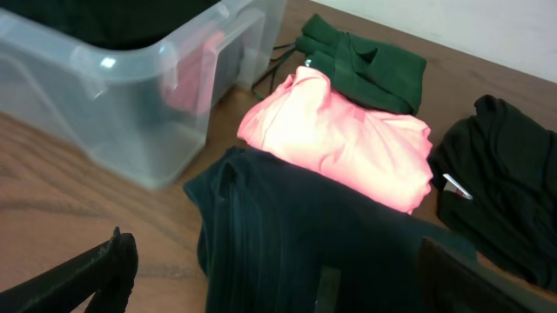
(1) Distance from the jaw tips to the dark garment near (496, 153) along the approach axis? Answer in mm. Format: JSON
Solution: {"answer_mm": 166}
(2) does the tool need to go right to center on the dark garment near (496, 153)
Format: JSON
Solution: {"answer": true}
